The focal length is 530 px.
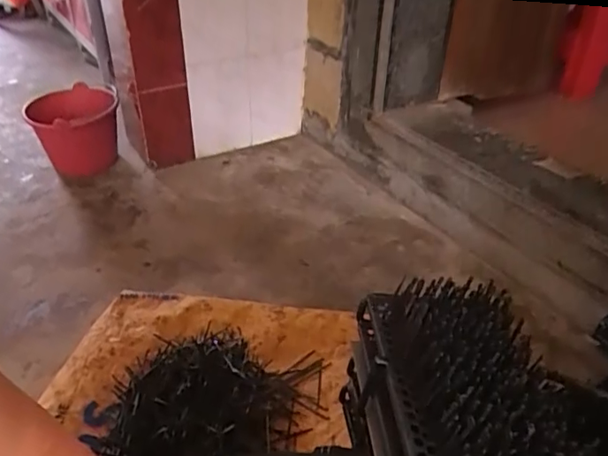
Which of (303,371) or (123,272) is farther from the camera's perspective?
(123,272)

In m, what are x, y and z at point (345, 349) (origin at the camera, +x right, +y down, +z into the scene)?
(0.079, 0.235, 1.027)

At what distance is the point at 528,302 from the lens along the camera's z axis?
1.14 metres

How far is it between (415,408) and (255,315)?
2.222 feet

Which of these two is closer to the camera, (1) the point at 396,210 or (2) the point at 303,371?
(2) the point at 303,371

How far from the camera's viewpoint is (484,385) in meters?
0.42

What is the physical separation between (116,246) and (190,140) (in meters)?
0.45

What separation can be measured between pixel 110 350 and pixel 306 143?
1.09 m

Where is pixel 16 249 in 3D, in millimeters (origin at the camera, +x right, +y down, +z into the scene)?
(-749, 56, 1382)

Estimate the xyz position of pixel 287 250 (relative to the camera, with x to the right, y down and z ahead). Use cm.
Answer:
(-4.0, 5.5, 128.7)

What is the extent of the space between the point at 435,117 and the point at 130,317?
98.3cm

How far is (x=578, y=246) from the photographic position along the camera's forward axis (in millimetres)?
1003

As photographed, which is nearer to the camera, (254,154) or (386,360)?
(386,360)

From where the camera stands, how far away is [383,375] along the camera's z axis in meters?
0.49

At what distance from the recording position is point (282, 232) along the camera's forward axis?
4.856ft

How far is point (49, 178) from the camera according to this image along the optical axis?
1663 millimetres

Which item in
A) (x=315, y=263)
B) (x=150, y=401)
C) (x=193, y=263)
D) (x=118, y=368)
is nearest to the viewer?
(x=150, y=401)

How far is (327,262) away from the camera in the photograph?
126.6 centimetres

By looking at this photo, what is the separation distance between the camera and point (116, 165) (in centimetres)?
177.7

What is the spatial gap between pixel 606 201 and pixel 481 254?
286 millimetres

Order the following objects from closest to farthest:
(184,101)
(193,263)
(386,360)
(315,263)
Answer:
(386,360), (315,263), (193,263), (184,101)

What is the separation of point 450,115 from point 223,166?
2.292 feet

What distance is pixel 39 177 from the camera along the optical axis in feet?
5.46
